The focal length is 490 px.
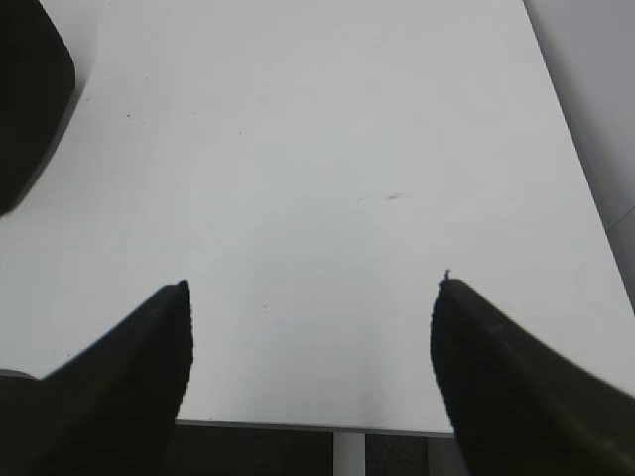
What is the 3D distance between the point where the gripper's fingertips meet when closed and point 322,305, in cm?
21.6

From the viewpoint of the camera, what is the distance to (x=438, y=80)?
458 millimetres

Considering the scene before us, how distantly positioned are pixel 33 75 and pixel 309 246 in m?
0.23

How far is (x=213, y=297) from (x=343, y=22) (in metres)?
0.31

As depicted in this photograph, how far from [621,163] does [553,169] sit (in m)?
0.06

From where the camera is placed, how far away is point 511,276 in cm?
35.6

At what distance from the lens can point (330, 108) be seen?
1.412 feet

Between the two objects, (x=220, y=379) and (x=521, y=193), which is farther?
(x=521, y=193)

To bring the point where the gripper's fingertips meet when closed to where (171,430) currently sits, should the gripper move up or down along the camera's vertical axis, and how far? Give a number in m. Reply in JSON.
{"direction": "down", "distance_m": 0.020}

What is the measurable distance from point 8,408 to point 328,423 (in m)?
0.25

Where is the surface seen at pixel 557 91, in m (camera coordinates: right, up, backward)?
(0.240, 0.129, -0.495)

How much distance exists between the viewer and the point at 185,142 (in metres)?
0.40

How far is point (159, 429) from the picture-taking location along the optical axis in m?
0.10

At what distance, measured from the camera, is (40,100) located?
1.184 ft

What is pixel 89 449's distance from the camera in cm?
6.7

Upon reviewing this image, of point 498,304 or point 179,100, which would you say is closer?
point 498,304

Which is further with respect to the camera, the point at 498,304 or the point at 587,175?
the point at 587,175

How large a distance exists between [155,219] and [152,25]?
0.716 feet

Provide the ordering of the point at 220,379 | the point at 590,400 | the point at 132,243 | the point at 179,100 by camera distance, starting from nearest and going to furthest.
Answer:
the point at 590,400, the point at 220,379, the point at 132,243, the point at 179,100

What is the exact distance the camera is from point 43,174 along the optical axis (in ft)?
1.23

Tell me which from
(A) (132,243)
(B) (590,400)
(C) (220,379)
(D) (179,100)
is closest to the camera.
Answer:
(B) (590,400)

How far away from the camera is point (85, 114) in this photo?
40.7 cm

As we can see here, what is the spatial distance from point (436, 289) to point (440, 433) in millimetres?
95

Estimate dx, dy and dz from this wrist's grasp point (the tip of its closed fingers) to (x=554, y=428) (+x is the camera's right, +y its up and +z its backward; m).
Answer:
(0.033, -0.003, 0.055)

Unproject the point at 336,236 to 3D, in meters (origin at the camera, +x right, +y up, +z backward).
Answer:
(0.013, -0.012, -0.364)

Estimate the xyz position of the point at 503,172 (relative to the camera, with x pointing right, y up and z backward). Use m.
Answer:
(0.153, 0.040, -0.407)

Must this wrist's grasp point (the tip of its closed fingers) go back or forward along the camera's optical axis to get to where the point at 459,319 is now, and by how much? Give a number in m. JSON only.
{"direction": "back", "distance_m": 0.019}
